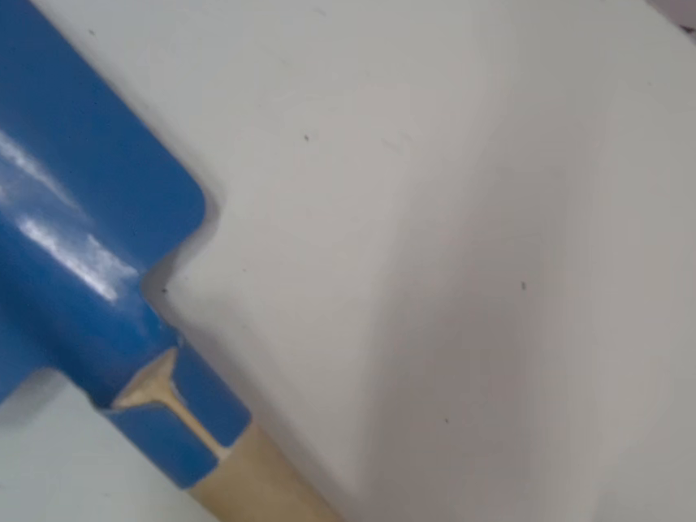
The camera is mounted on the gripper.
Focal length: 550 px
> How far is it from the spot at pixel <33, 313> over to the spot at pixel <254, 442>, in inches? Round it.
Estimated: 2 inches.
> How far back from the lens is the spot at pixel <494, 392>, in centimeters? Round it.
It's 15 centimeters away.
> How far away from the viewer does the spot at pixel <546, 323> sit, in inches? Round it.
About 6 inches from the camera.
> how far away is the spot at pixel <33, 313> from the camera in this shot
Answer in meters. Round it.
Roughly 0.10 meters.
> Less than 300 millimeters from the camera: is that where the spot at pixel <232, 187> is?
Yes.
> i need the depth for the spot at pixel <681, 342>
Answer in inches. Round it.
Looks like 7 inches.
